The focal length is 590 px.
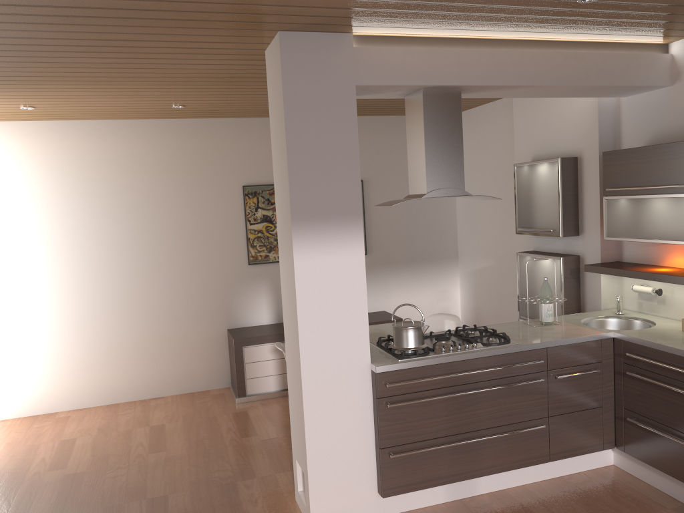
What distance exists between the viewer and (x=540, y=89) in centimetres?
364

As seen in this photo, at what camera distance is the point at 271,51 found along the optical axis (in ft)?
10.6

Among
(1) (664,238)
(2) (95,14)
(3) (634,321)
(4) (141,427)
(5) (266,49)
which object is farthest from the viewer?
(4) (141,427)

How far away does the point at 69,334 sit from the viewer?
5.56 m

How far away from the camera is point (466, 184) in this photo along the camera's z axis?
21.0 ft

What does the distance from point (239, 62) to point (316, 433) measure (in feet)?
7.39

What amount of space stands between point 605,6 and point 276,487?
336 centimetres

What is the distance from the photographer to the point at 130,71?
369 cm

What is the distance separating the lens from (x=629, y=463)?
147 inches

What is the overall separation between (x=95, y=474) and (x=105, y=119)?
3.15m

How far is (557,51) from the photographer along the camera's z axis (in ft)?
11.6

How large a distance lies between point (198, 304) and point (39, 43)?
3287 mm

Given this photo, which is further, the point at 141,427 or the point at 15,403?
the point at 15,403

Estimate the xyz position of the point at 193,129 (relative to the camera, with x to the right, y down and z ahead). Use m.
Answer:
(-1.45, -1.24, 5.76)

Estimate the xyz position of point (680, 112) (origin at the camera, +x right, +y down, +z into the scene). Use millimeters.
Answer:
(2150, -915, 3764)

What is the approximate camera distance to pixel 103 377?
5.68 metres

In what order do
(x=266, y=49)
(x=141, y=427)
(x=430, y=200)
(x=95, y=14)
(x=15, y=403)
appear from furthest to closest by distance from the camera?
(x=430, y=200), (x=15, y=403), (x=141, y=427), (x=266, y=49), (x=95, y=14)

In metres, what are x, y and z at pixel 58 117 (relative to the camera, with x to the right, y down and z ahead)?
(-2.52, -1.23, 5.26)

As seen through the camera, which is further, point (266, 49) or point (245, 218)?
point (245, 218)

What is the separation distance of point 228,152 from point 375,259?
191 centimetres

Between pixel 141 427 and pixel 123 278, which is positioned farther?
pixel 123 278

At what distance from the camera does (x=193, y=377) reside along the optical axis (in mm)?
5928

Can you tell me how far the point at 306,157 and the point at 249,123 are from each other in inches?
118
